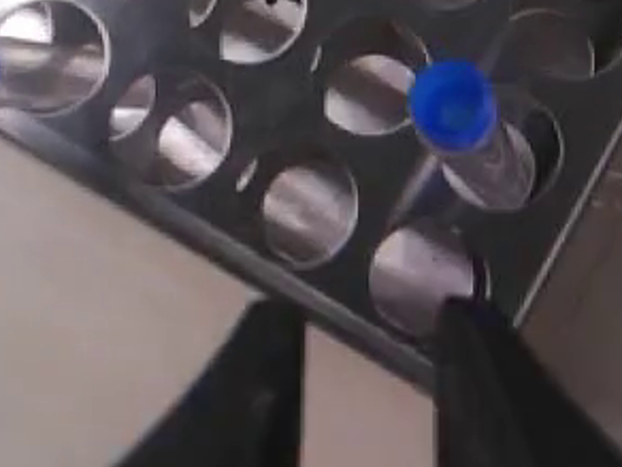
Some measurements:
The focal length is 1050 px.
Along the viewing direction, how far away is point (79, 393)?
About 27.0 centimetres.
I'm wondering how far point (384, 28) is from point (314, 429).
About 11.6 centimetres apart.
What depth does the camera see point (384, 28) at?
About 18.4 centimetres from the camera.
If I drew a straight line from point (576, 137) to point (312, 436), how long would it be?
About 11.8 centimetres apart.
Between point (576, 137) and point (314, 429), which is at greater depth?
Probably point (314, 429).
